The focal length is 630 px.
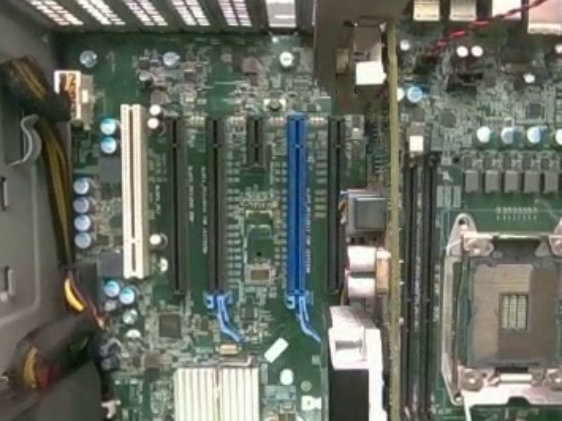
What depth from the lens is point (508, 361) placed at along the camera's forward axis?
32.0 centimetres

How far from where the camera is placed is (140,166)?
316mm

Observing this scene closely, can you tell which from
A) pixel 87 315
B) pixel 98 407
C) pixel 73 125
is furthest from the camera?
pixel 73 125

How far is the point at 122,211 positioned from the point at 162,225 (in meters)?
0.022

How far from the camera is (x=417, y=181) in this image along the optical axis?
32.0cm

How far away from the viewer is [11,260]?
0.916 feet

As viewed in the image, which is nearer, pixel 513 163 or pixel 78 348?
pixel 78 348

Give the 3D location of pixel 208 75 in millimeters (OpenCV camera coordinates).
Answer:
(-36, -68, 326)

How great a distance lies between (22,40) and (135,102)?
0.190 feet

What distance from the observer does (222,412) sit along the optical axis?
1.059 ft

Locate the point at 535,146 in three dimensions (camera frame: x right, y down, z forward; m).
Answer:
(0.133, -0.033, 0.319)

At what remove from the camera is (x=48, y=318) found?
31.0 centimetres

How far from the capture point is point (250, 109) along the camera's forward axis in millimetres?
326

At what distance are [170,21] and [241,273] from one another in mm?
128

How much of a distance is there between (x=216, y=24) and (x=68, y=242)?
13.2 cm

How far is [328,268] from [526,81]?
0.137 meters

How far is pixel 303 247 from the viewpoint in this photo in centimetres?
32.2

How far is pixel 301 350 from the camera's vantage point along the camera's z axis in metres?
0.325

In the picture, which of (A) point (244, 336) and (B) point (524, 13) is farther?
(A) point (244, 336)

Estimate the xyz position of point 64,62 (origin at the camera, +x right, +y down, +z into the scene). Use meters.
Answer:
(-0.109, -0.074, 0.328)

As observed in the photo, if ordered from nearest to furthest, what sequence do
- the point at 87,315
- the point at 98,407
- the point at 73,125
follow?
the point at 87,315
the point at 98,407
the point at 73,125

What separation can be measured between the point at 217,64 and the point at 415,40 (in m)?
0.101

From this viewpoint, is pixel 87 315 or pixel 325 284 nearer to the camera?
pixel 87 315
